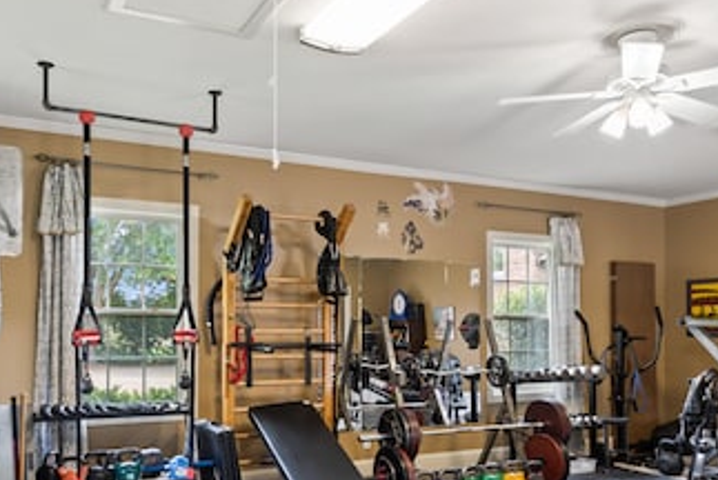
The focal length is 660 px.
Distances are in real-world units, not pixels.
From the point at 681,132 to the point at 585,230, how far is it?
2286 millimetres

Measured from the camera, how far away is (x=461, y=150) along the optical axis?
19.1ft

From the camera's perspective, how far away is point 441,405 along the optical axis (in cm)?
599

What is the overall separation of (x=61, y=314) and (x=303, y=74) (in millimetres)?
2448

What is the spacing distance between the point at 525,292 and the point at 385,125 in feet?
9.36

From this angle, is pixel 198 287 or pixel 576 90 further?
pixel 198 287

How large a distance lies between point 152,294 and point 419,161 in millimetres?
2689

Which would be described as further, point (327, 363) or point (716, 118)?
point (327, 363)

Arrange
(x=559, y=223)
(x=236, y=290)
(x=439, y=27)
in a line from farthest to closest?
(x=559, y=223) > (x=236, y=290) > (x=439, y=27)

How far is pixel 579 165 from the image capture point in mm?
6355

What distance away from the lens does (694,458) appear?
5.71 meters

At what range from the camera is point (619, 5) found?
3231mm

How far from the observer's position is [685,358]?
7.59 meters

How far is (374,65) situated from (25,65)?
2.03 m

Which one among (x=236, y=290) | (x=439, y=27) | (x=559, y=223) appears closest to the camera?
(x=439, y=27)

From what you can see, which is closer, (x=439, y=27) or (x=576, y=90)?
(x=439, y=27)

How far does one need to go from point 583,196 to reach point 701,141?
198 centimetres

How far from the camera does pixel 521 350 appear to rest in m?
6.94

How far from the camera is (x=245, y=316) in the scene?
537cm

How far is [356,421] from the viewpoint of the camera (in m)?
5.57

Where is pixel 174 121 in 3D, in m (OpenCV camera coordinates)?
(-1.38, -0.86, 4.92)

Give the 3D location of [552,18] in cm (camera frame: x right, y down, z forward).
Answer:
(91, -103, 335)

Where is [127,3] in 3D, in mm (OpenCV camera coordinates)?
(-1072, -1070, 3103)
